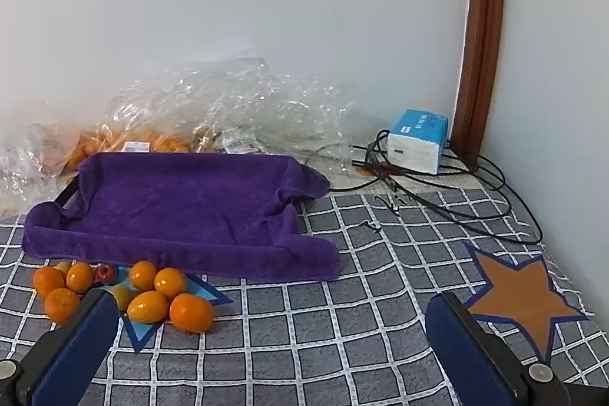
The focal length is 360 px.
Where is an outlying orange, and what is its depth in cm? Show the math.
Location: (192, 313)
Edges: (169, 307), (214, 322)
Apparent size = sqrt((214 - 169)**2 + (322 - 307)**2) = 47 px
Physical size ~ 4.3 cm
Depth = focal length * physical size / apparent size = 360 * 4.3 / 47 = 32.9 cm
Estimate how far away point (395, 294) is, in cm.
34.7
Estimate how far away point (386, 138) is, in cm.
67.0
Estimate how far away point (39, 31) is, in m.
0.557
